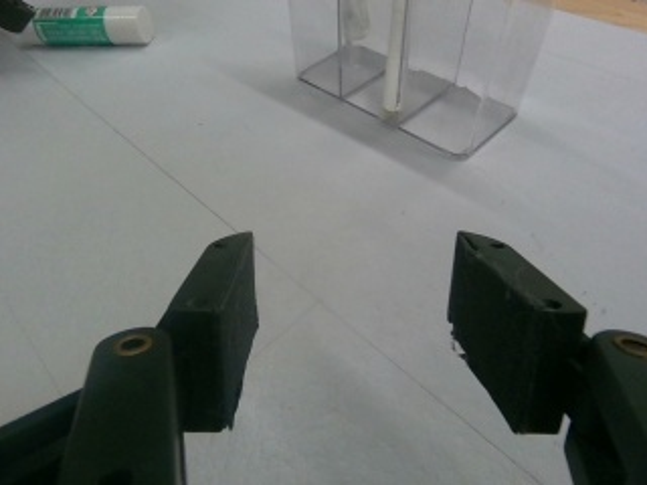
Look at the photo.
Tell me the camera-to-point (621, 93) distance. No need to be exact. The distance between the lens and point (621, 93) is 25 cm.
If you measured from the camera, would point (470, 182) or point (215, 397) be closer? Looking at point (470, 182) and point (215, 397), the camera sits closer to point (215, 397).
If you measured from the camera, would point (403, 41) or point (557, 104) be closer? Comparing point (403, 41) with point (557, 104), the nearer to the camera is point (403, 41).
